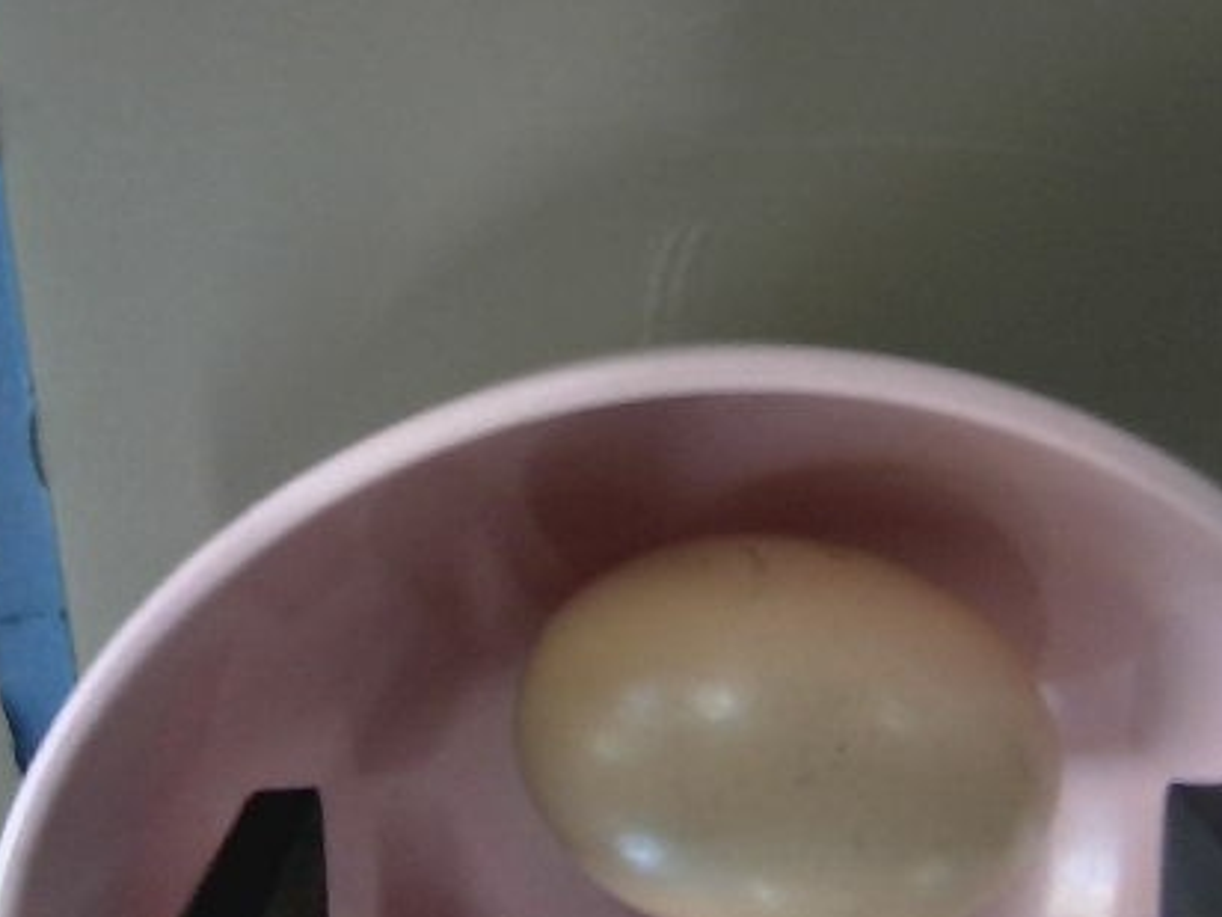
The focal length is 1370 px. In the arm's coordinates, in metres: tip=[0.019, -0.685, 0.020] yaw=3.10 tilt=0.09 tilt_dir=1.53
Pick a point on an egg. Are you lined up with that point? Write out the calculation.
Egg: pixel (781, 743)
Going straight down, the gripper lands at: (734, 818)
Error right in the picture ≈ 0.003 m
Error up in the picture ≈ 0.020 m
Picture right, in the arm's axes = (cos(yaw), sin(yaw)) = (cos(3.10), sin(3.10)) = (-0.999, 0.042)
Picture up, in the arm's axes = (-sin(yaw), cos(yaw)) = (-0.042, -0.999)
Move = error right * picture right + error up * picture up = 0.003 * (-0.999, 0.042) + 0.020 * (-0.042, -0.999) = (-0.004, -0.020) m
New position = tip + move = (0.019, -0.685) + (-0.004, -0.020) = (0.015, -0.705) m
Length of the move = sqrt((-0.004)^2 + (-0.020)^2) = 0.02040 m
Lined up (within 0.02 m)? 0.02040 >= 0.02, so no
